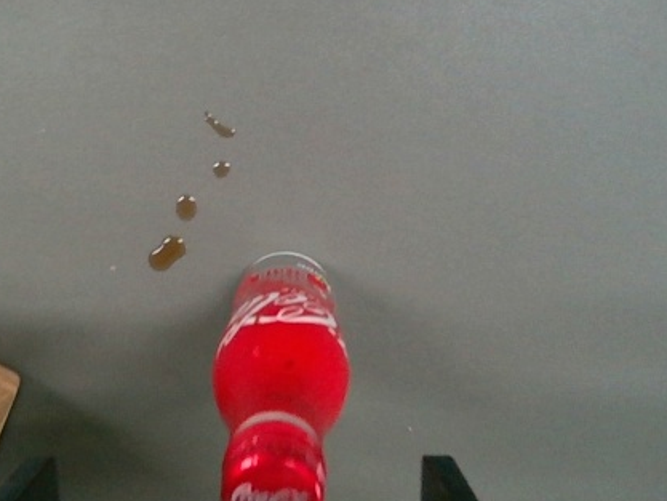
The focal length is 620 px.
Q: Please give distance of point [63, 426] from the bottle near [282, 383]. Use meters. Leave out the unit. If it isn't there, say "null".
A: 0.212
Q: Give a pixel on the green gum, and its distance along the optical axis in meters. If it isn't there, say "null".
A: null
